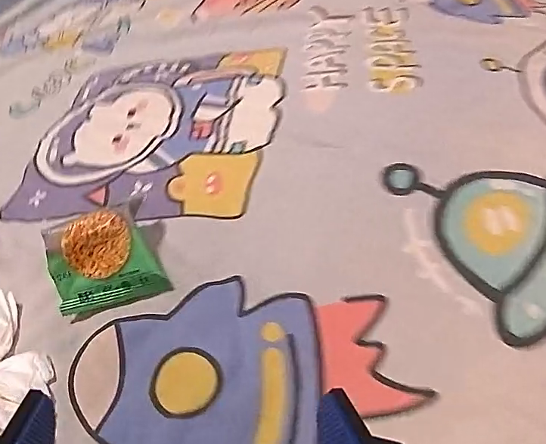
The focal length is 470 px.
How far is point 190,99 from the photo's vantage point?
45.2cm

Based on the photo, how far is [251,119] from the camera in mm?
410

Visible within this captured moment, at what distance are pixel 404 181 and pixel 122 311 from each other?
21.8 cm

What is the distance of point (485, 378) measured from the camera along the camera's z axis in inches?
8.98

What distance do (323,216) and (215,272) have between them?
83mm

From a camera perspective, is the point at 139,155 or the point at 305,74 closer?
the point at 139,155

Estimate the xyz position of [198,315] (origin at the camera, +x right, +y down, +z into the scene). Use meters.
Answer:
(-0.046, 0.058, 0.284)

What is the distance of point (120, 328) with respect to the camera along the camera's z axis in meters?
0.285

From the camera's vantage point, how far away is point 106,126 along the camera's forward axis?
0.451 meters

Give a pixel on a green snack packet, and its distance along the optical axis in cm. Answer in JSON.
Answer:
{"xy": [106, 267], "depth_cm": 29.0}

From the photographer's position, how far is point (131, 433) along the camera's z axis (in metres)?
0.234

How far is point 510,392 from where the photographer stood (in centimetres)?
22.0

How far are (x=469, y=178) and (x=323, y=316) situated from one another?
0.513 feet

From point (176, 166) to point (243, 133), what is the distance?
0.065m

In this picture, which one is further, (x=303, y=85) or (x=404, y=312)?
(x=303, y=85)

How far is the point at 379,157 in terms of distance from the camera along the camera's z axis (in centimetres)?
35.0

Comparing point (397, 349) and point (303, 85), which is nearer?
point (397, 349)

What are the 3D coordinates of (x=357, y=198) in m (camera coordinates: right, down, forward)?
(0.060, -0.017, 0.327)
